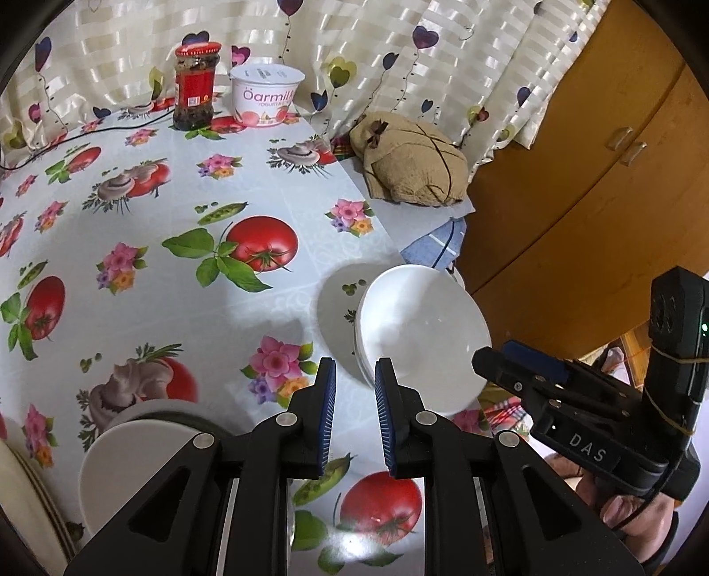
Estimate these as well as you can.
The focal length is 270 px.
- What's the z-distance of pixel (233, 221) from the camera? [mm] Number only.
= 243
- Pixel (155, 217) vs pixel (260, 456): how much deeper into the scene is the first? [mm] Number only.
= 154
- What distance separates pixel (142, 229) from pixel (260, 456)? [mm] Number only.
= 255
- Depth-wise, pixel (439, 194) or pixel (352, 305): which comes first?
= pixel (352, 305)
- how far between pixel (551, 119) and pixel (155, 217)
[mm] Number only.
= 935
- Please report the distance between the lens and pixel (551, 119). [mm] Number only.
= 501
